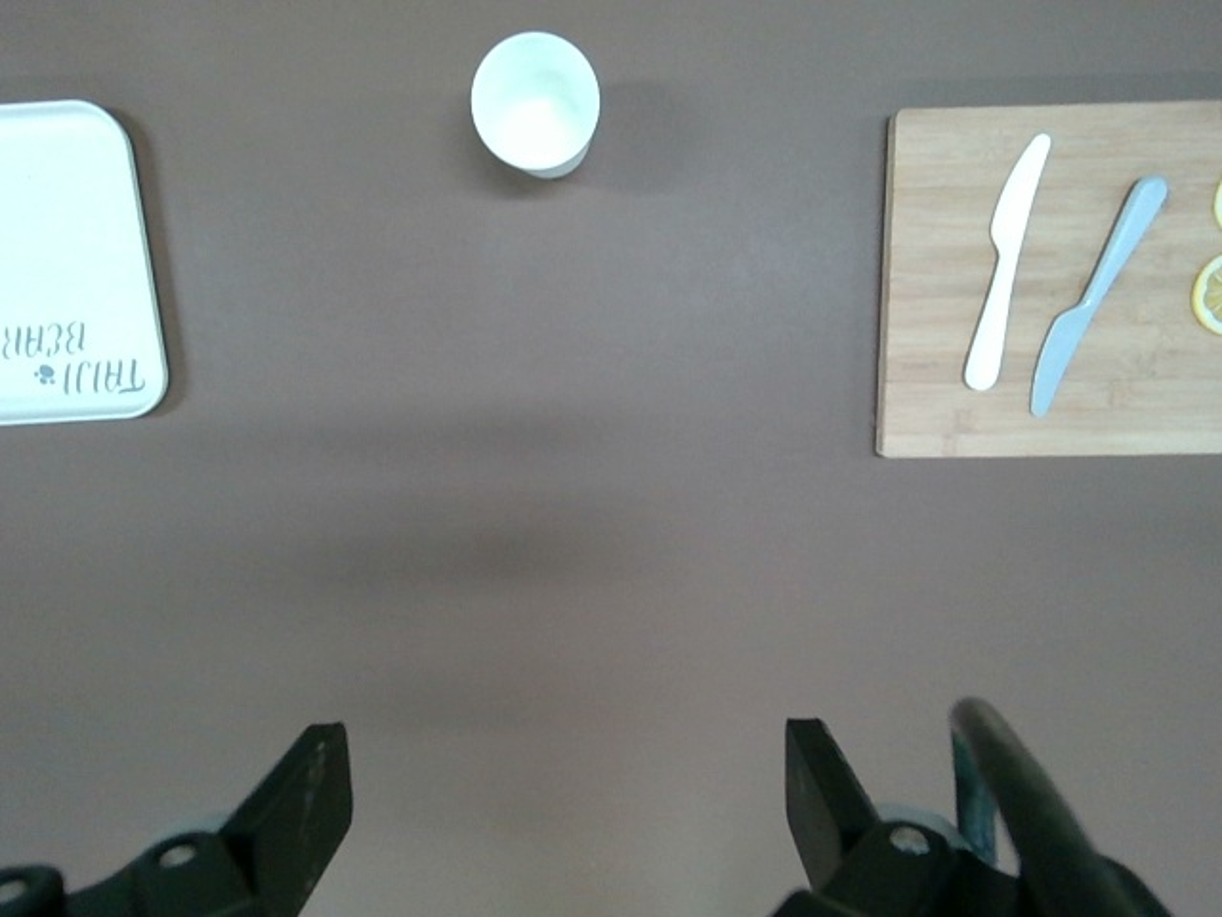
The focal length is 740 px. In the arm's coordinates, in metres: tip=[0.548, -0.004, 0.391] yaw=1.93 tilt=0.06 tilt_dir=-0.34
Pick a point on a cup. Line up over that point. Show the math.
Cup: pixel (537, 85)
Spot straight below the gripper: (617, 455)
Gap right in the image ≈ -0.049 m
Gap up in the image ≈ 0.251 m
Image right, in the arm's axes = (cos(yaw), sin(yaw)) = (cos(1.93), sin(1.93)) = (-0.352, 0.936)
Image up, in the arm's axes = (-sin(yaw), cos(yaw)) = (-0.936, -0.352)
Move = gap right × image right + gap up × image up = -0.049 × (-0.352, 0.936) + 0.251 × (-0.936, -0.352) = (-0.218, -0.134) m
Goal = tip + move = (0.548, -0.004) + (-0.218, -0.134) = (0.330, -0.138) m
Distance to move = √((-0.218)² + (-0.134)²) = 0.256 m
Lined up already (within 0.02 m)? 0.256 ≥ 0.02, so no
